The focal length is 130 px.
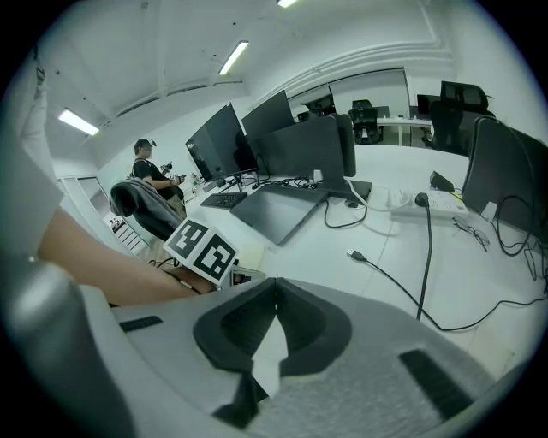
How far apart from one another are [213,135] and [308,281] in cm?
85.6

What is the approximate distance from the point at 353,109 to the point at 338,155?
242.7 centimetres

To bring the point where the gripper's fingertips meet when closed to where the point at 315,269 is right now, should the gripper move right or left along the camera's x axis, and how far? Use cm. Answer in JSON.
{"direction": "right", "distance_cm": 9.4}

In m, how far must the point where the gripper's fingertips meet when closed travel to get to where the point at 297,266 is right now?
0.198

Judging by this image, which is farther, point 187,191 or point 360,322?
point 187,191

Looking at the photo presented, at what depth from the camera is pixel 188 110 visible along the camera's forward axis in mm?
2790

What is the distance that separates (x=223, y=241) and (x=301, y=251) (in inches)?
7.82

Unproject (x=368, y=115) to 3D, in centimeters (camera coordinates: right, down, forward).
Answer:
(162.7, -174.4, 162.8)

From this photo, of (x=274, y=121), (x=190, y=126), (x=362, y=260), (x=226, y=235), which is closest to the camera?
(x=362, y=260)

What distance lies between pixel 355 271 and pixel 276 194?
1.345ft

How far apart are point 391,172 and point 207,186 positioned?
1642 mm

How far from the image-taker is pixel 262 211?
18.90 inches

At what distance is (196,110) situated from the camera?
2.923 metres

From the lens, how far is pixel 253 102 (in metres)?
3.800

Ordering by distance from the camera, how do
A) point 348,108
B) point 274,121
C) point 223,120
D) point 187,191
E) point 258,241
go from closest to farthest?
point 258,241, point 223,120, point 274,121, point 187,191, point 348,108

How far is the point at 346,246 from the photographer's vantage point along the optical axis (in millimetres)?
276

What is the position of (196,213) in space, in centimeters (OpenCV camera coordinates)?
(-55.9, -1.2, 82.6)

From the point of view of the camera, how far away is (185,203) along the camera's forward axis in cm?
123.8

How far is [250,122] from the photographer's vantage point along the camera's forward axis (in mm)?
915

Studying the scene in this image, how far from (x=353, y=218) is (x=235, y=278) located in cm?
33.1

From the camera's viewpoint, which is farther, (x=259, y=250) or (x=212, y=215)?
(x=212, y=215)

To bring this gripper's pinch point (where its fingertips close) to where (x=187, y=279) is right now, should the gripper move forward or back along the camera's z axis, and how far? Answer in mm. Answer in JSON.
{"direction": "forward", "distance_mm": 56}

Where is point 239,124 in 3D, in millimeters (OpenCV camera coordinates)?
(-178, -444, 543)

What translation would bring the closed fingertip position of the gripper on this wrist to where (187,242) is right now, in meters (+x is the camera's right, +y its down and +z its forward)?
(-0.116, -0.015, 0.052)

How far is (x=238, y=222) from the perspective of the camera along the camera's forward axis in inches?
20.60

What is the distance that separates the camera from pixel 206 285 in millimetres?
171

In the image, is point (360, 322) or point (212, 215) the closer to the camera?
point (360, 322)
